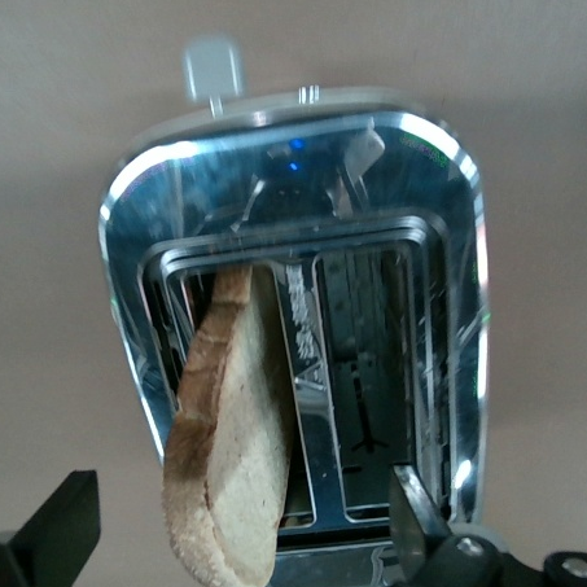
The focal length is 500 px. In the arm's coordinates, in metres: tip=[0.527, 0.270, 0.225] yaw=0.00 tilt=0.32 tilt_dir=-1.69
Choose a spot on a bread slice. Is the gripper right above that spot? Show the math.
Bread slice: at (230, 439)
Spot straight below the gripper: (259, 385)
Gap right in the image ≈ -0.009 m
Gap up in the image ≈ -0.004 m
Image right, in the arm's axes = (cos(yaw), sin(yaw)) = (cos(0.00), sin(0.00)) = (1.000, 0.000)
Image up, in the arm's axes = (-sin(yaw), cos(yaw)) = (0.000, 1.000)
Move = gap right * image right + gap up * image up = -0.009 * (1.000, 0.000) + (-0.004) * (0.000, 1.000) = (-0.009, -0.004) m
New position = tip + move = (0.527, 0.270) + (-0.009, -0.004) = (0.518, 0.266) m
Length of the move = sqrt((-0.009)^2 + (-0.004)^2) = 0.010 m
Lined up (within 0.02 m)? 0.010 < 0.02, so yes
